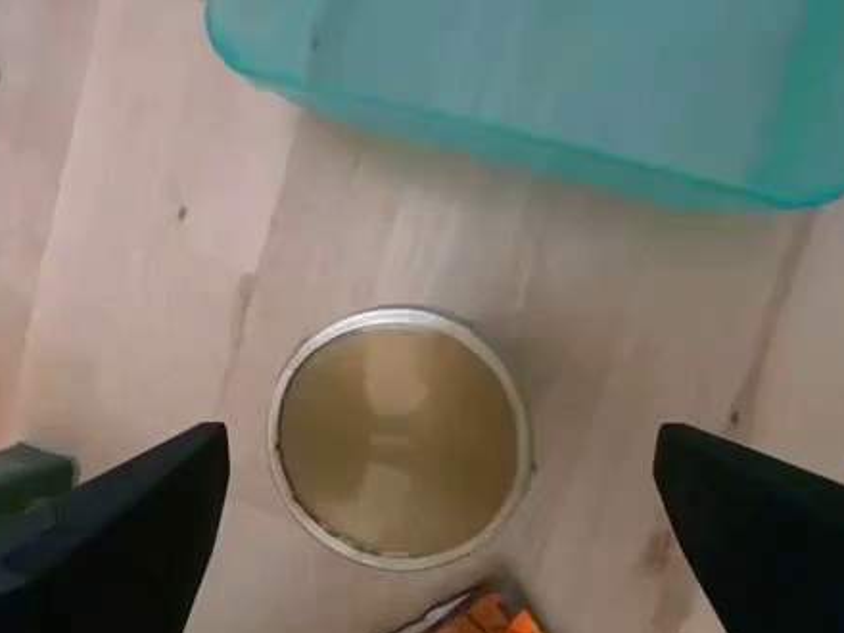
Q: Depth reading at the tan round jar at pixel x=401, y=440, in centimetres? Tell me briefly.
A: Close to 13.4 centimetres.
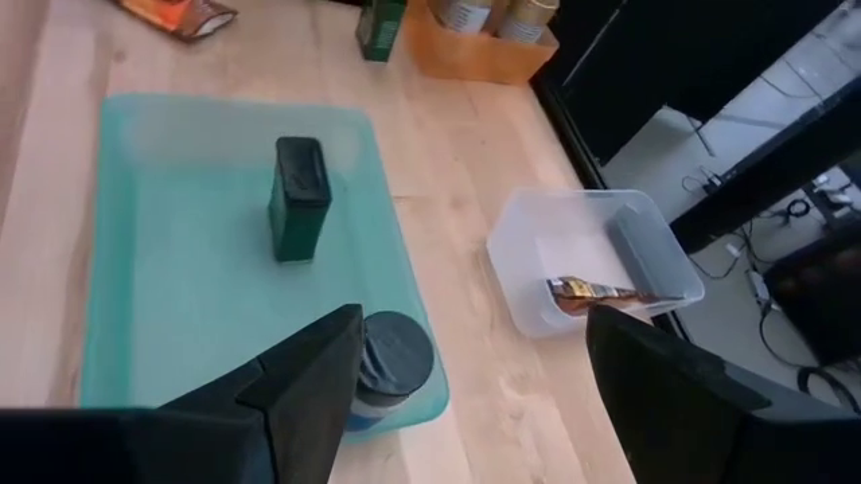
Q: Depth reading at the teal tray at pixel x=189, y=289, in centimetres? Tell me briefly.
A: Close to 30.5 centimetres.
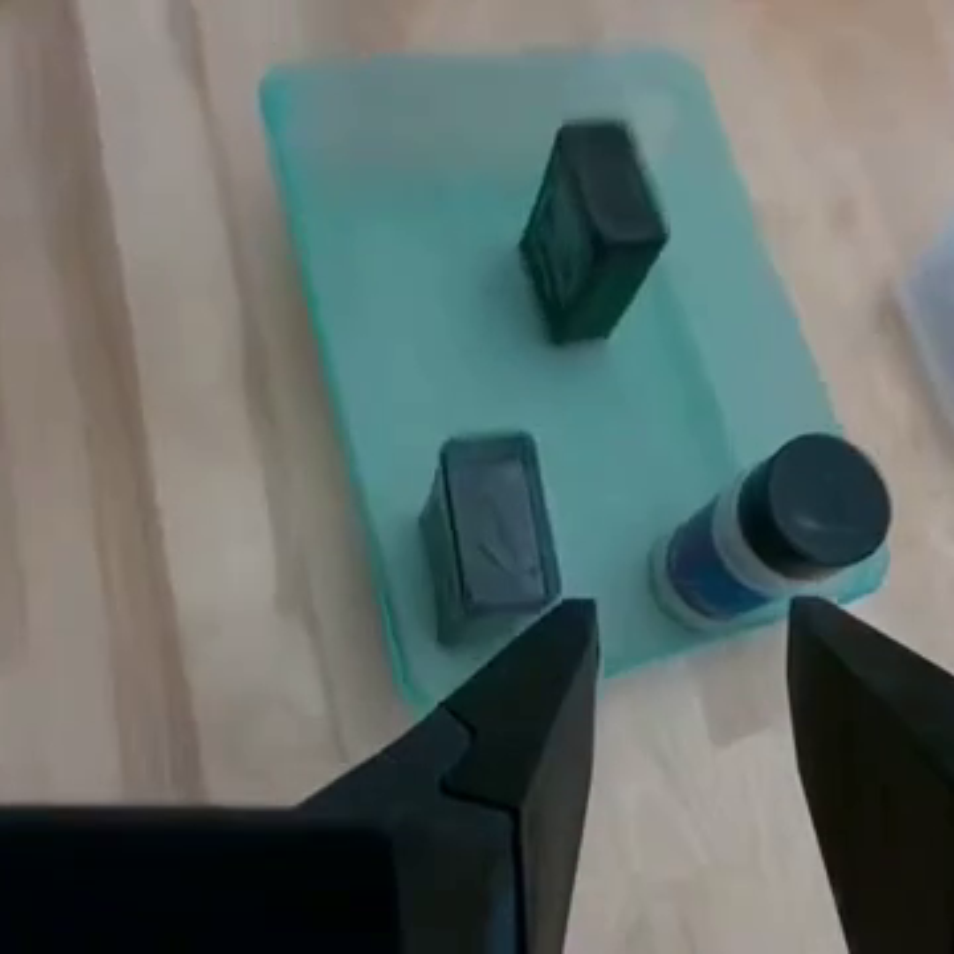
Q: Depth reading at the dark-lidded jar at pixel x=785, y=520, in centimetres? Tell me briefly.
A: Close to 26.4 centimetres.
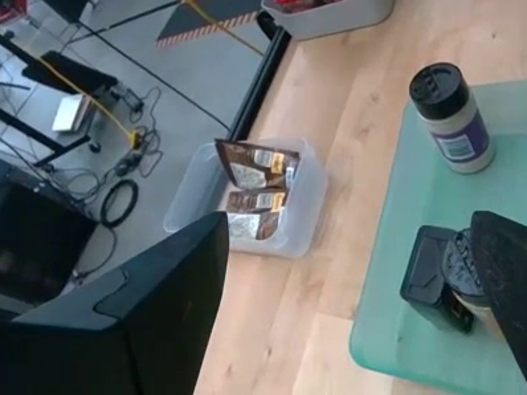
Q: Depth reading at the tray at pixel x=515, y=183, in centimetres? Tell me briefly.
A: Close to 38.6 centimetres.
